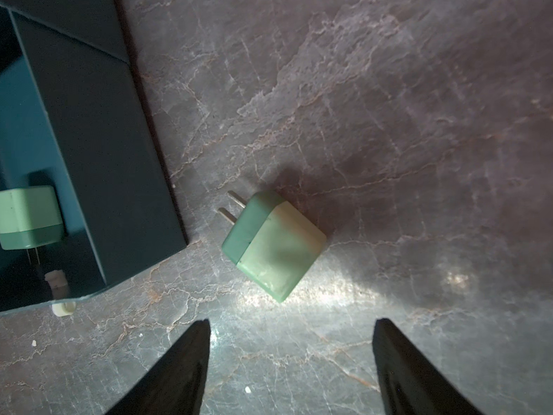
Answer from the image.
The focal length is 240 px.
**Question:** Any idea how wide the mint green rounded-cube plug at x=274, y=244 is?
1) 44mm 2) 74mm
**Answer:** 1

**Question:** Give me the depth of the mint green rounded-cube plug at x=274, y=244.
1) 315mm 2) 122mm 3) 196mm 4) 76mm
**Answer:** 2

